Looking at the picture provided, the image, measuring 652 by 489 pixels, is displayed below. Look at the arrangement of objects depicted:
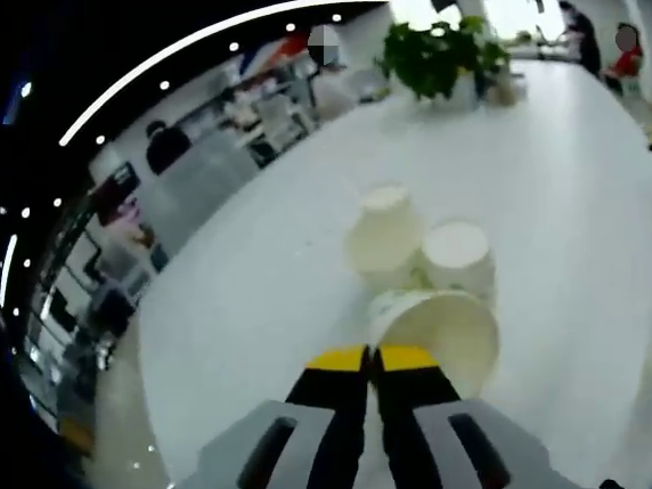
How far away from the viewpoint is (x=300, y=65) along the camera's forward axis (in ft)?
13.751

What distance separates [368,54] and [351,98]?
16.146ft

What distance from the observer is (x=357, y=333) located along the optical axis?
242 millimetres

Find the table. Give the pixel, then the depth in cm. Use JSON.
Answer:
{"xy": [568, 189], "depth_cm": 20.3}

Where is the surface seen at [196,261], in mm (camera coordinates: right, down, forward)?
(-364, 48, 608)

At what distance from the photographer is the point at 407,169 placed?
0.424 m

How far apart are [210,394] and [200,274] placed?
13.20 inches

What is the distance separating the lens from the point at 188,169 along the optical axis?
2.489 ft

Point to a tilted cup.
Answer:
(439, 333)

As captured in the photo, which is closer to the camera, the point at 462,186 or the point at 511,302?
the point at 511,302

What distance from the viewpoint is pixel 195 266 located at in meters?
0.591

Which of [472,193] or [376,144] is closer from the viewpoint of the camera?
[472,193]

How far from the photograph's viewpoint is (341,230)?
38.3 cm

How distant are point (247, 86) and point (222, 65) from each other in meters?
0.802

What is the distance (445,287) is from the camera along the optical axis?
0.507ft

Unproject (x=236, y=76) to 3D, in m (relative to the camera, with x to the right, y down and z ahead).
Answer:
(-2.042, -3.439, 3.956)

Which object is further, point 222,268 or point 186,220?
point 186,220

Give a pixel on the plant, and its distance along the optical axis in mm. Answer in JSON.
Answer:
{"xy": [435, 54], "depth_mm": 403}

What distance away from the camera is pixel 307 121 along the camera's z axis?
265.3 centimetres

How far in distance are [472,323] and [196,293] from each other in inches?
20.97
